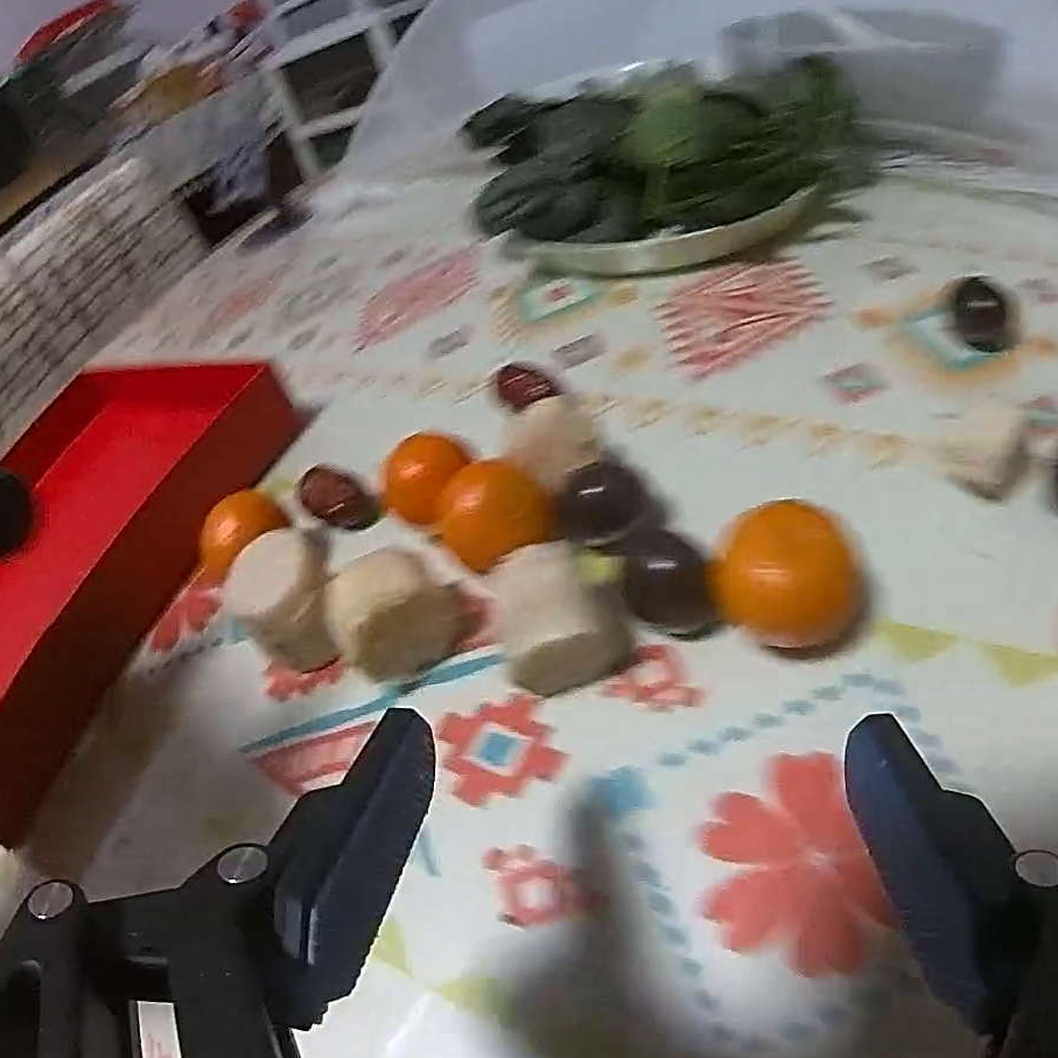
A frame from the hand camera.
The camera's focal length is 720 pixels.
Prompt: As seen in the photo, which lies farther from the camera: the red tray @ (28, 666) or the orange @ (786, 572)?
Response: red tray

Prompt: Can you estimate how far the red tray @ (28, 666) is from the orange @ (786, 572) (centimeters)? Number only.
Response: 25.5

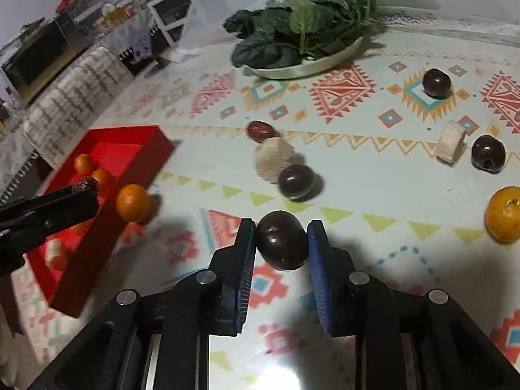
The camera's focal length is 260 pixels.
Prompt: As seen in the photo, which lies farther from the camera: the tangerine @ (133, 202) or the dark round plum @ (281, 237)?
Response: tangerine

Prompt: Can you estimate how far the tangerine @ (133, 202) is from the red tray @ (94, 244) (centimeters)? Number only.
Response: 6.4

